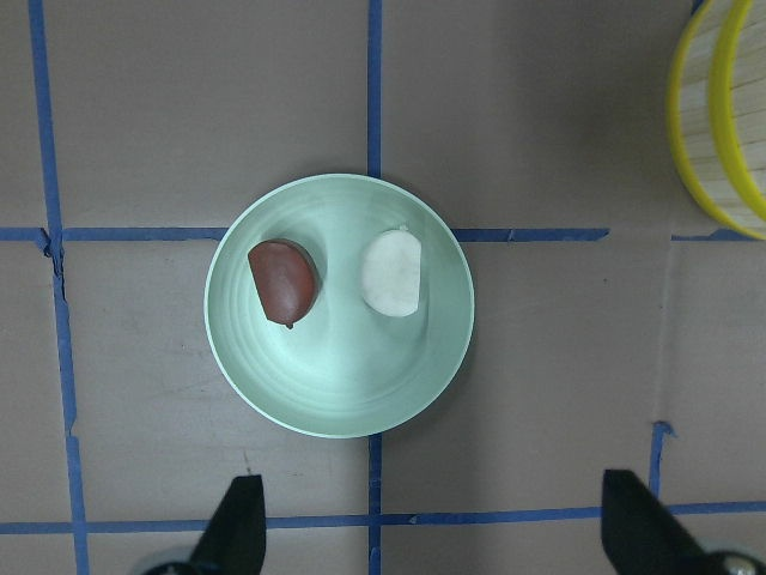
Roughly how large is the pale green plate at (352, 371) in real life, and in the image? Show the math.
Actual size ~ 19.9 cm
Opposite edges: (205, 305), (473, 305)
Apparent size = 473 - 205 = 268 px
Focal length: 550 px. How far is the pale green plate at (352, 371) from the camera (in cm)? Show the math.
Distance from the camera = focal length * actual size / apparent size = 550 * 19.9 / 268 = 40.8 cm
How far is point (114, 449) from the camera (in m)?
0.446
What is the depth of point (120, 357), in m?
0.435
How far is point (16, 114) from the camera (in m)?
0.402
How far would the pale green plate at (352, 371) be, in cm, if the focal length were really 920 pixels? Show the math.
Distance from the camera = focal length * actual size / apparent size = 920 * 19.9 / 268 = 68.3 cm
